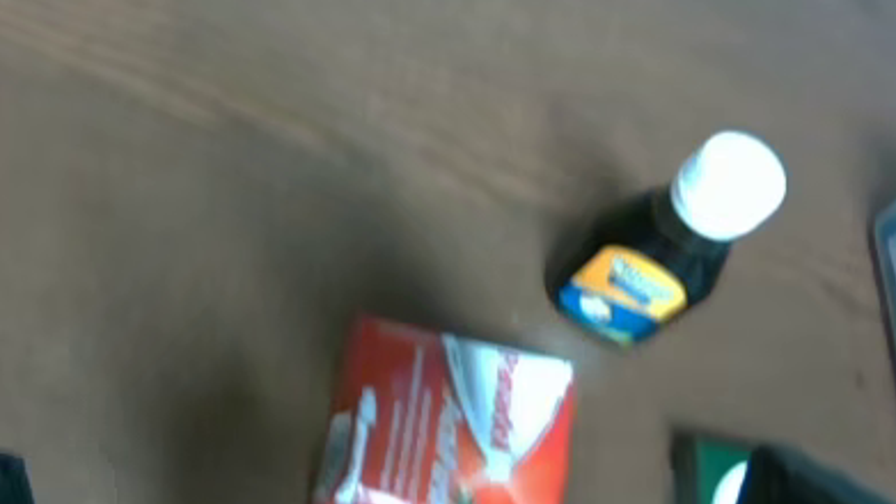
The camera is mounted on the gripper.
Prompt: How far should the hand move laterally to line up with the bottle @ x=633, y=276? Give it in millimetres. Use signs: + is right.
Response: +101

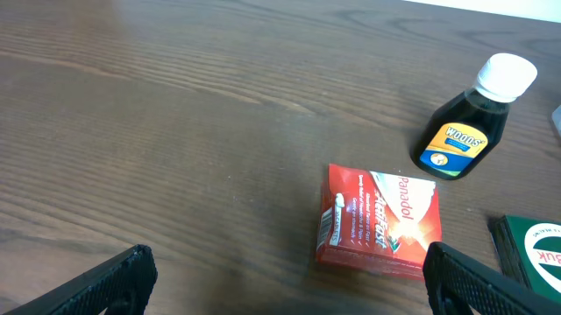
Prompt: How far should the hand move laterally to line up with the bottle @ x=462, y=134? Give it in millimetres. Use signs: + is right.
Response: +141

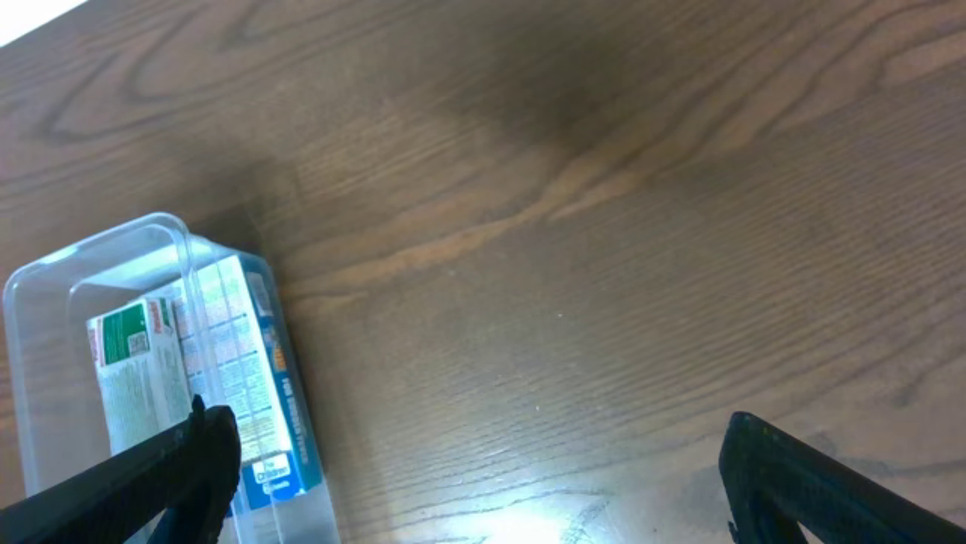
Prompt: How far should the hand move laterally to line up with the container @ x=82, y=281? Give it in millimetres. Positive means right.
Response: -263

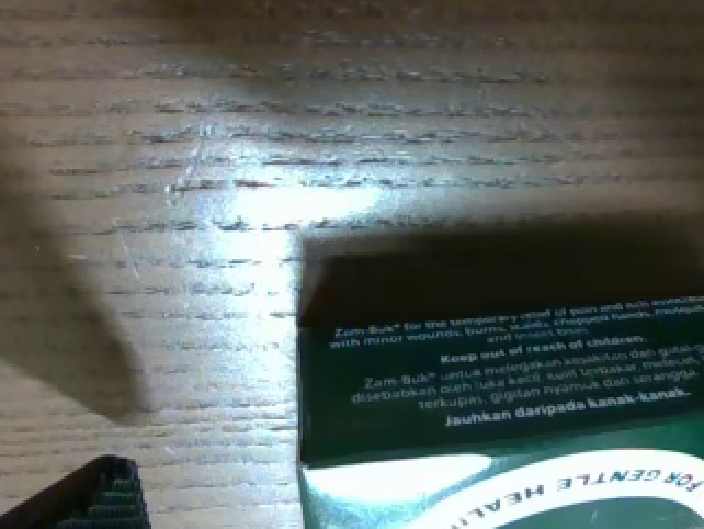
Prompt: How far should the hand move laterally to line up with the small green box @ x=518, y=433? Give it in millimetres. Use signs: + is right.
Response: +13

